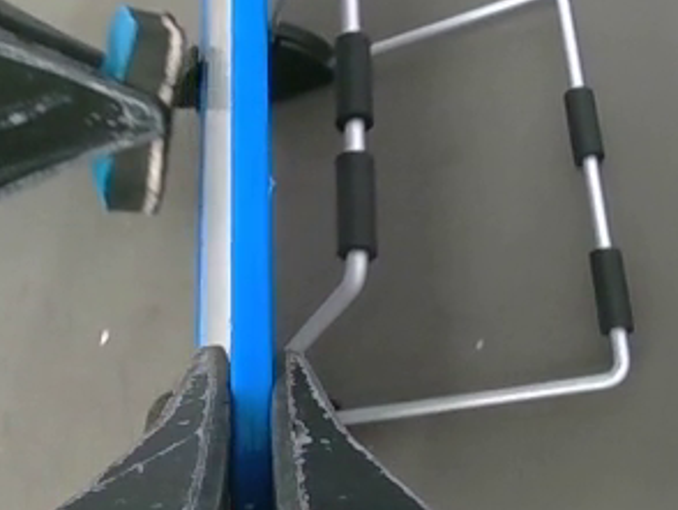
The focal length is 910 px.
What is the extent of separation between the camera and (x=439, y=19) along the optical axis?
0.37 m

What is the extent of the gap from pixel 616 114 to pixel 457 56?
69 mm

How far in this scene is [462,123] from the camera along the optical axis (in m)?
0.35

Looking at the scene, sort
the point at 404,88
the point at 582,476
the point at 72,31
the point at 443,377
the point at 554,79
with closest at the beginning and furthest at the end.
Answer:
the point at 582,476 → the point at 443,377 → the point at 554,79 → the point at 404,88 → the point at 72,31

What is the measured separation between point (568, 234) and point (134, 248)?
0.620 ft

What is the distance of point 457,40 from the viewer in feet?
1.19

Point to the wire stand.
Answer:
[356, 201]

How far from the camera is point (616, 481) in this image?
27.6 centimetres

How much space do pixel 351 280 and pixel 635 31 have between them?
13.6cm

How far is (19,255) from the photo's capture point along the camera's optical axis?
0.43 metres

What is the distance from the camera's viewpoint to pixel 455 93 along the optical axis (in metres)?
0.35

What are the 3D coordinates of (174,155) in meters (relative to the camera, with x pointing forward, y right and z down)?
(0.408, -0.076, -0.045)

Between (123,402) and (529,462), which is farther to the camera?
(123,402)

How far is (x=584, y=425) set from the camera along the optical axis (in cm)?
28.6

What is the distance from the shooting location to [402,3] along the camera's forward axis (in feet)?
1.25

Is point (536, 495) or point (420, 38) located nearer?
point (536, 495)

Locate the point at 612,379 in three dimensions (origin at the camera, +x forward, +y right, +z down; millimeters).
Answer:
(286, 84, 39)

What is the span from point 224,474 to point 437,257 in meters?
0.24
